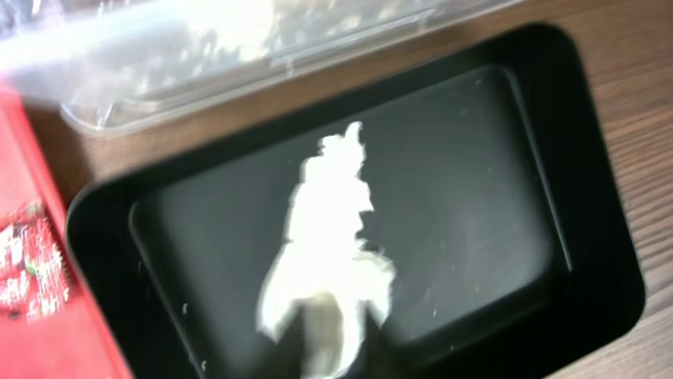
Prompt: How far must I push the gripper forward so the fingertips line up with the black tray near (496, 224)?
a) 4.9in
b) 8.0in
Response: a

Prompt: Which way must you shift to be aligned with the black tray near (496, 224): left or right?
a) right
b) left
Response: a

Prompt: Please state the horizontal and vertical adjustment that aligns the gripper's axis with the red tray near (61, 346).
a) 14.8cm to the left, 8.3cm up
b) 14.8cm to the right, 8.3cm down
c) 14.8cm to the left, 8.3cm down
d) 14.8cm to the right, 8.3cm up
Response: c

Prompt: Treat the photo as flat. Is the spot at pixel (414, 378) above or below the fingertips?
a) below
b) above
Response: a

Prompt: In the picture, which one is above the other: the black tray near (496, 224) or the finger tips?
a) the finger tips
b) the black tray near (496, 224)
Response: b

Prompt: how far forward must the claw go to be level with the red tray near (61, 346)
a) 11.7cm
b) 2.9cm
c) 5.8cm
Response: c

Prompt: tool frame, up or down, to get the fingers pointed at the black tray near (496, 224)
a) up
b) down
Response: b

